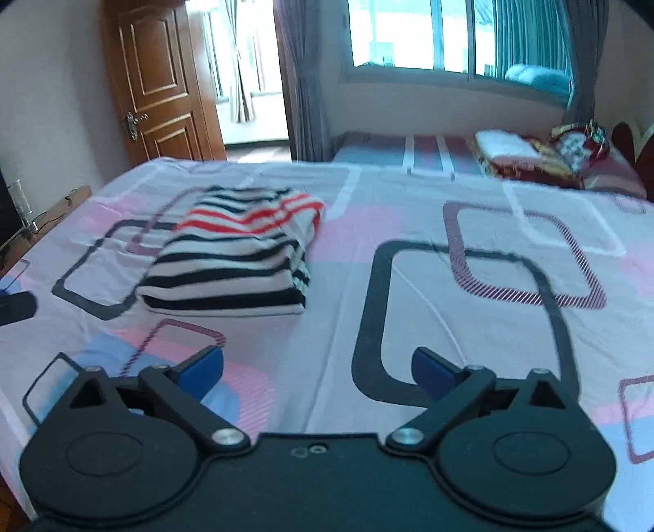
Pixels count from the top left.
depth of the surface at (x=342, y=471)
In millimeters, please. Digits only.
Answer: 51
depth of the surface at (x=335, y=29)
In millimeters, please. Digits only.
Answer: 1459
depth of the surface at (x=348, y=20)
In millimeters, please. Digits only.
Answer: 1423
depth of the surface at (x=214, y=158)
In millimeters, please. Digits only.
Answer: 2265
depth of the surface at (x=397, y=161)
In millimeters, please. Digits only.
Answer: 1445
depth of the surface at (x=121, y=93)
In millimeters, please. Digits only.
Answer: 1329
